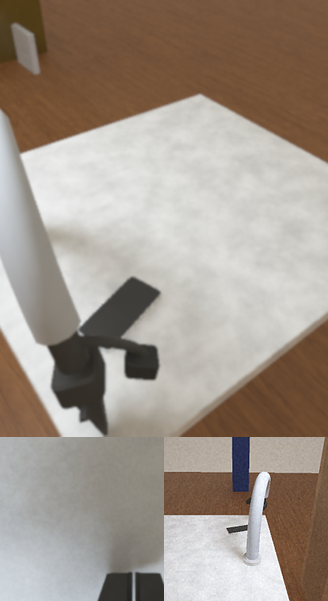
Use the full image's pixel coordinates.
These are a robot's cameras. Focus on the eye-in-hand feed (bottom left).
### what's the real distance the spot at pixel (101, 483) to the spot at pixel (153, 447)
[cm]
2.0 centimeters

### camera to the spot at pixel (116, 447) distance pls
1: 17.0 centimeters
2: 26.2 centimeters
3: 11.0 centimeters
3

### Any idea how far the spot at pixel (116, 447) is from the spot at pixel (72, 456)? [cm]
1.4 centimeters

